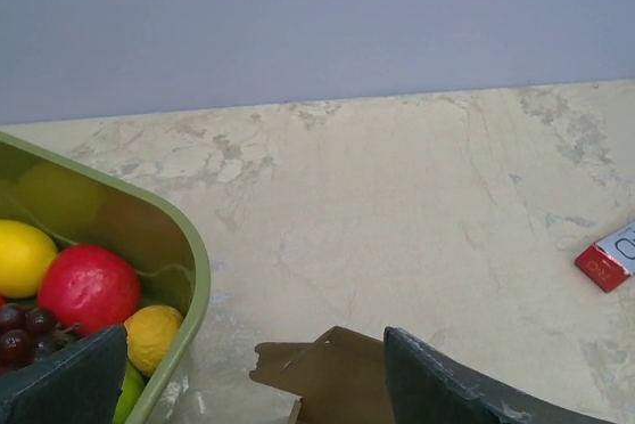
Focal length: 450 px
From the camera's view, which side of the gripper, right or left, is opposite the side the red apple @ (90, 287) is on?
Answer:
Right
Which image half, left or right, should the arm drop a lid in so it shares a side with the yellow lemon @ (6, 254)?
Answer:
Left
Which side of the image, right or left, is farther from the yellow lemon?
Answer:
Right
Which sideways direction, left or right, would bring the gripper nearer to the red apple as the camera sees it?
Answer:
Left
